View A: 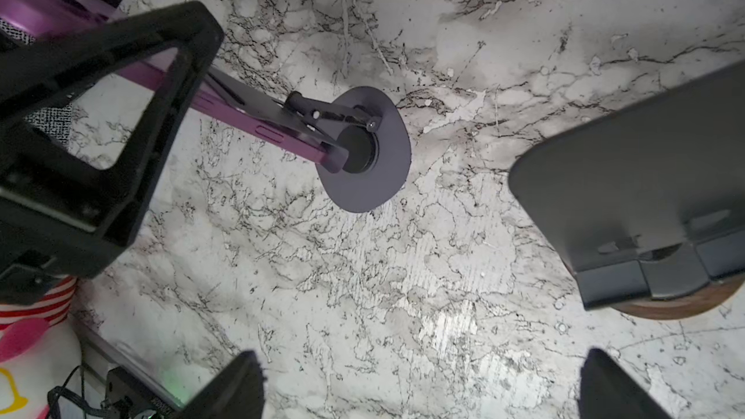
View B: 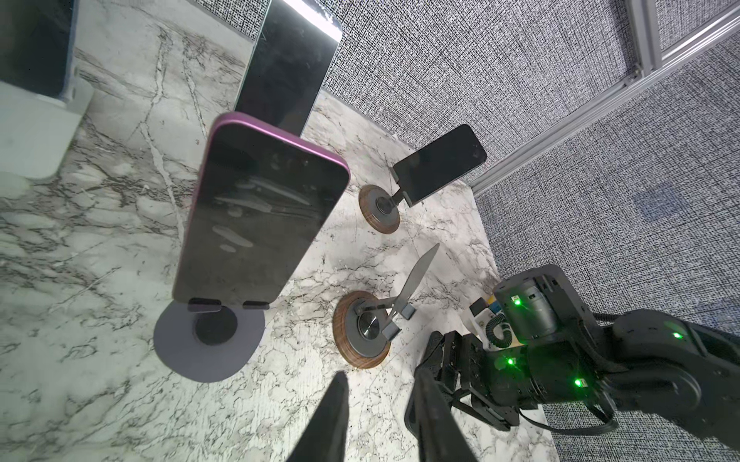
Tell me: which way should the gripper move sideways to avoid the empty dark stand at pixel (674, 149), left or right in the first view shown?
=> Left
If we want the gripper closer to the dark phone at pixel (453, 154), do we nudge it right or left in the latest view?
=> Right
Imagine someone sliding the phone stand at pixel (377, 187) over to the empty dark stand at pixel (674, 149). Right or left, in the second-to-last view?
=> Right
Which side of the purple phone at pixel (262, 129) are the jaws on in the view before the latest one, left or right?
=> Right
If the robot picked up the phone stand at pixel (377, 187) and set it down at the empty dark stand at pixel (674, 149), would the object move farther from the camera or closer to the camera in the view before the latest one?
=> Closer
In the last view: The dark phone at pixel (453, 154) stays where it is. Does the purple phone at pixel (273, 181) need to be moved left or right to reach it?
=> Right
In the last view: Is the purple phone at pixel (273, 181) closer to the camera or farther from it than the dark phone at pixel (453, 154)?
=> Closer
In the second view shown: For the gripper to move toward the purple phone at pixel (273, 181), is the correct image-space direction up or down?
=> Up
